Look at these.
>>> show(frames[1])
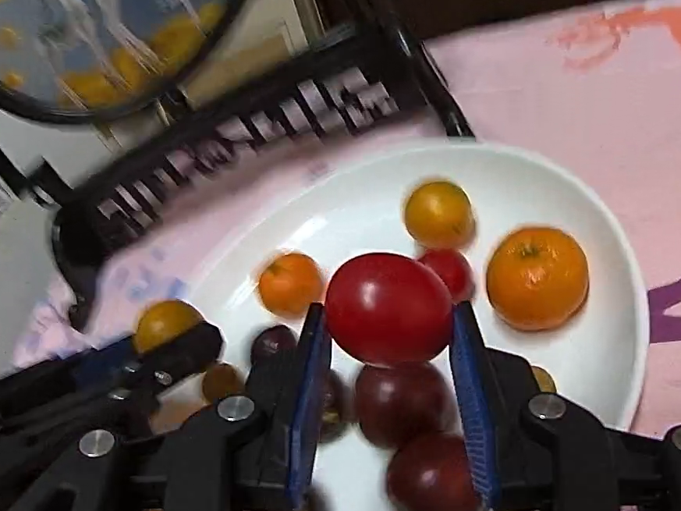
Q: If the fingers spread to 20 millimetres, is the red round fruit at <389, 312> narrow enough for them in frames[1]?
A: No
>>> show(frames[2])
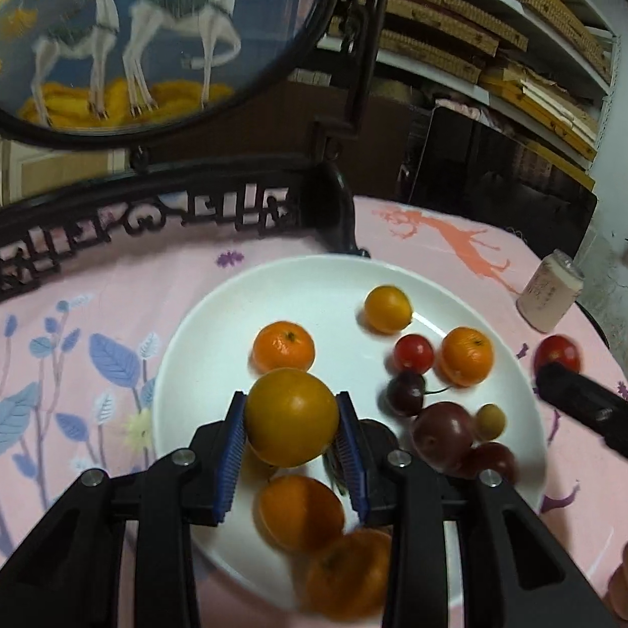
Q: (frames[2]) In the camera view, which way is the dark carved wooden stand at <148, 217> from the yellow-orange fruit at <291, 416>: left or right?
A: Left
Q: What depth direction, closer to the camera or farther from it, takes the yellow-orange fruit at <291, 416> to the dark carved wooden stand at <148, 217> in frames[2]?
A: Farther
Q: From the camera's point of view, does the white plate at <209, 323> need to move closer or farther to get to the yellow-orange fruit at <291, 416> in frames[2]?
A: Closer
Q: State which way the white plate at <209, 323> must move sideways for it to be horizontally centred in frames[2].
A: Right
